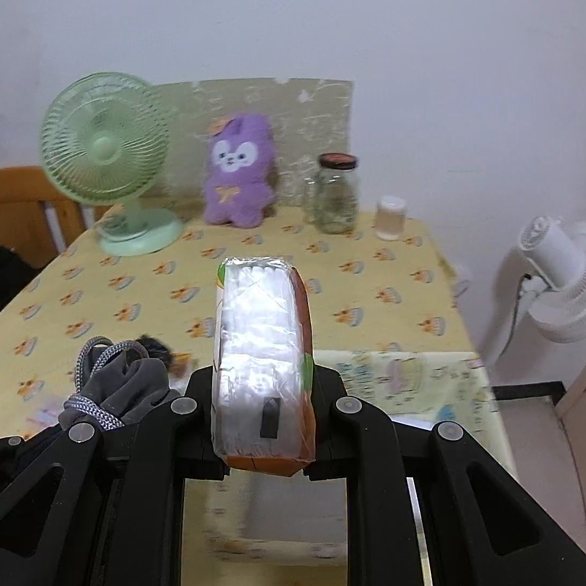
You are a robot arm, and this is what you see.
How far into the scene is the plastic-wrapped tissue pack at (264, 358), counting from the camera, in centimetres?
7.6
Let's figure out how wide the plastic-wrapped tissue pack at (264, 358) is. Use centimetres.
2.3
